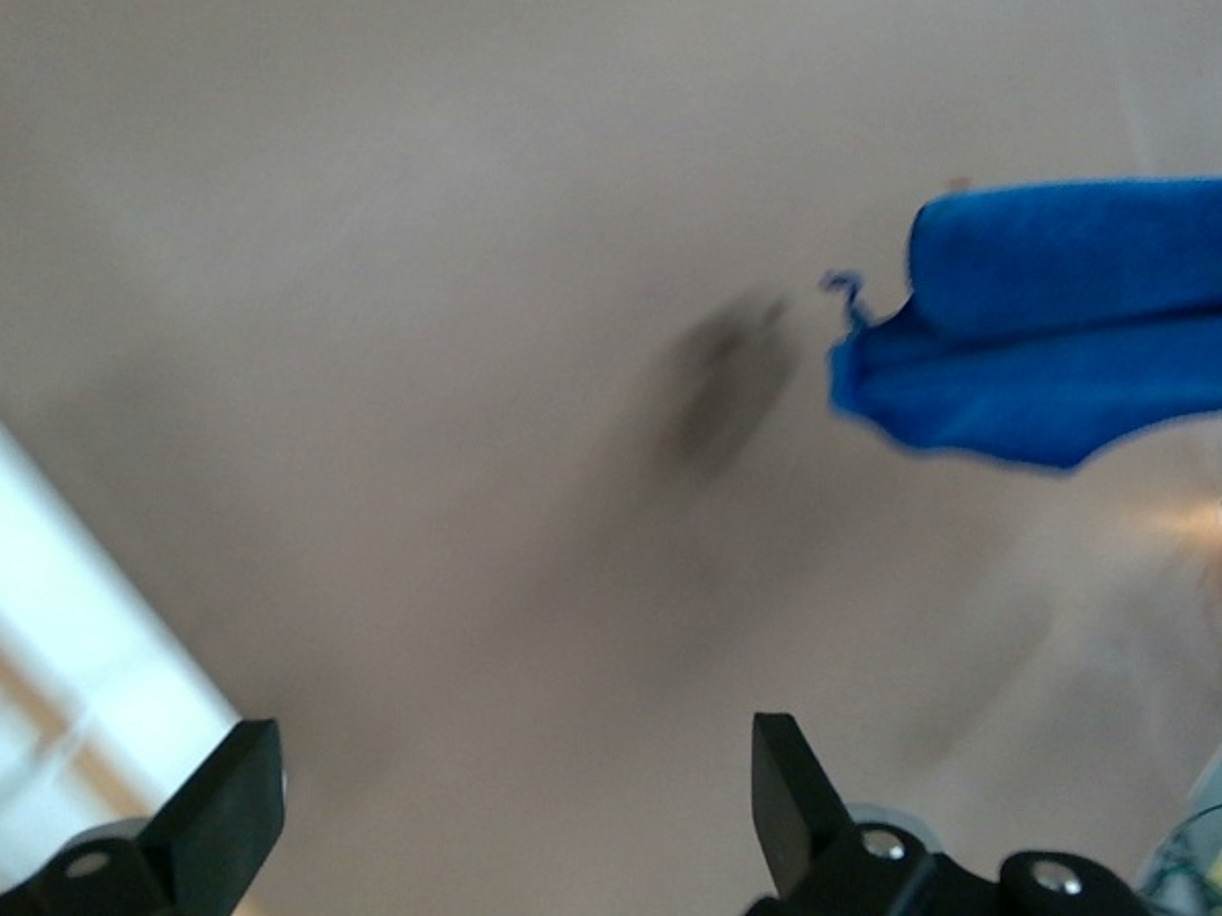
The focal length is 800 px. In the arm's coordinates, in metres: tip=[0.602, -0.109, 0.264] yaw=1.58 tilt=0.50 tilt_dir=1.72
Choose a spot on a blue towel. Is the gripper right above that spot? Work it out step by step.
Blue towel: at (1054, 331)
Where the gripper would land: (299, 551)
Error right in the picture ≈ 0.324 m
Error up in the picture ≈ 0.101 m
Picture right, in the arm's axes = (cos(yaw), sin(yaw)) = (cos(1.58), sin(1.58)) = (-0.009, 1.000)
Picture up, in the arm's axes = (-sin(yaw), cos(yaw)) = (-1.000, -0.009)
Move = error right × picture right + error up × picture up = 0.324 × (-0.009, 1.000) + 0.101 × (-1.000, -0.009) = (-0.104, 0.323) m
Goal = tip + move = (0.602, -0.109) + (-0.104, 0.323) = (0.498, 0.214) m
Length of the move = √((-0.104)² + 0.323²) = 0.339 m
Lined up (within 0.02 m)? 0.339 ≥ 0.02, so no
